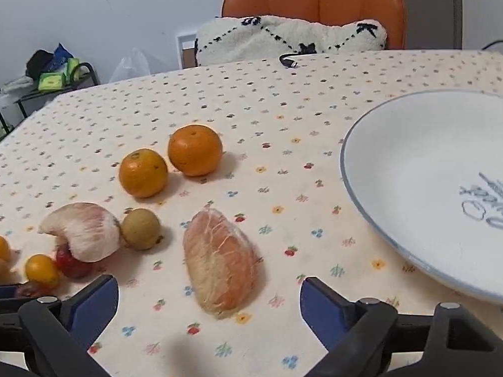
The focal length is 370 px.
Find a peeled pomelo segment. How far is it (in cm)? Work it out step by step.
Position in the image: (221, 258)
Opposite edges: (187, 268), (255, 252)
Span in pixels = √((255 - 187)² + (268 - 252)²) = 70 px
Real span ≈ 4.1 cm
Distance = focal length · real span / span in pixels = 370 · 4.1 / 70 = 21.7 cm
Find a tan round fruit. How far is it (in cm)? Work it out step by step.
Position in the image: (140, 228)
Opposite edges: (130, 212), (152, 246)
Span in pixels = √((152 - 130)² + (246 - 212)²) = 40 px
Real span ≈ 2.7 cm
Distance = focal length · real span / span in pixels = 370 · 2.7 / 40 = 25.0 cm
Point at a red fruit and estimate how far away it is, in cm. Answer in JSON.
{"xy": [73, 269], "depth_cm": 22.8}
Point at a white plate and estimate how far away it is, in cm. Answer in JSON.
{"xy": [476, 185], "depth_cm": 21.1}
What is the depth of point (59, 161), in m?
0.39
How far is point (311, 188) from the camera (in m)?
0.26
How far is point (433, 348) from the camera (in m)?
0.06
